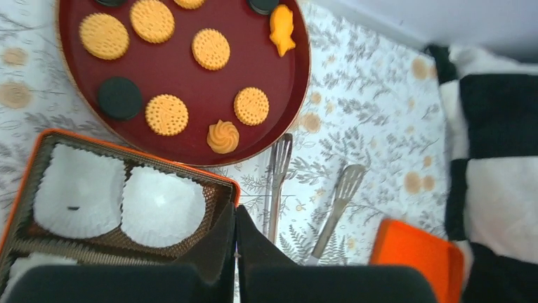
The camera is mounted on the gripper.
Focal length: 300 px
1. Poking the orange plastic lid so it moves away from the image's vertical centre line: left or right side?
Left
2. If we keep only the pixel columns to the right of the swirl cookie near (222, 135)'s center, is the orange plastic lid's center kept?
Yes
3. If you scatter-plot the objects' pixel coordinates on matplotlib's default y-up axes without inverting them, which of the swirl cookie or the orange plastic lid is plotted lower?
The swirl cookie
